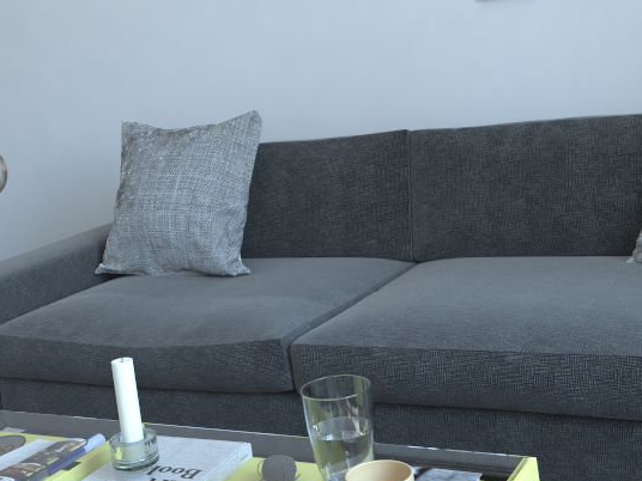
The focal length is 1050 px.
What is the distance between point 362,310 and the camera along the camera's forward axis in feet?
8.24

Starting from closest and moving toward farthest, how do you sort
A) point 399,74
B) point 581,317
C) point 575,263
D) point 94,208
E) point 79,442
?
point 581,317, point 575,263, point 399,74, point 94,208, point 79,442

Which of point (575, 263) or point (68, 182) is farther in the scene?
point (68, 182)

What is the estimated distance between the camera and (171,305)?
2.82 m

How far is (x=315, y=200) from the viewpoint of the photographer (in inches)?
124

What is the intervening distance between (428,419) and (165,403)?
2.24 ft

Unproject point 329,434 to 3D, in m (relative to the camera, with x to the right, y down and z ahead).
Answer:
(0.01, 0.25, 1.47)

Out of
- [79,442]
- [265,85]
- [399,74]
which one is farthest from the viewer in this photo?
[79,442]

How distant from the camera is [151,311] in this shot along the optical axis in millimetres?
2793

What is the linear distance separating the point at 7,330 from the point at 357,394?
165 cm

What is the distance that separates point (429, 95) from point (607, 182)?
2.60 feet

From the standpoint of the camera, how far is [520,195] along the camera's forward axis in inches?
113

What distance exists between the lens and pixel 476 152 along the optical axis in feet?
9.64

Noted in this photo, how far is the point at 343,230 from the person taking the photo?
3.12 metres

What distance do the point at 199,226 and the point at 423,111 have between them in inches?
33.6

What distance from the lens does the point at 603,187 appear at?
2.76 metres

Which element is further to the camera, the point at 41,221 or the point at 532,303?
the point at 41,221

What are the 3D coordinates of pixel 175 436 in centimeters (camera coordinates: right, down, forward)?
(-155, 205, 1156)

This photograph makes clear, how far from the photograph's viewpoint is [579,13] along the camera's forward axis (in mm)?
3104

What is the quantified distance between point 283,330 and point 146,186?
2.88 feet

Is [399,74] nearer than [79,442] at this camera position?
Yes

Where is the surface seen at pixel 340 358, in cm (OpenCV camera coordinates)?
(4, 25, 235)

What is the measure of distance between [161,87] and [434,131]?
1.25 m
